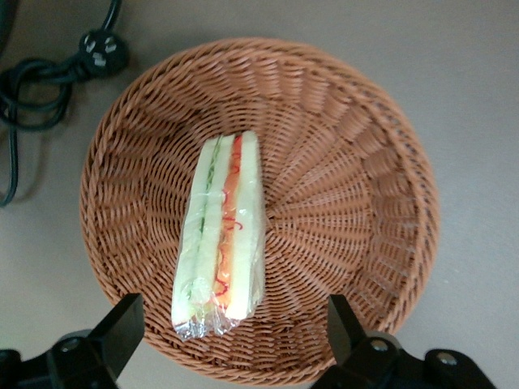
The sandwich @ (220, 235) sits 2.4 in from the gripper's fingertips.
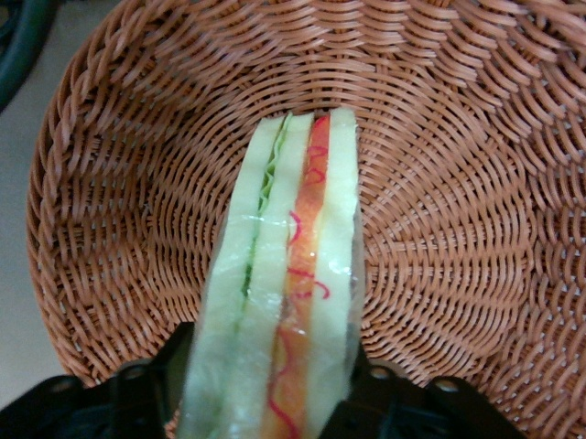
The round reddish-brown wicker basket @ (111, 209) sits 4.4 in from the gripper's fingertips.
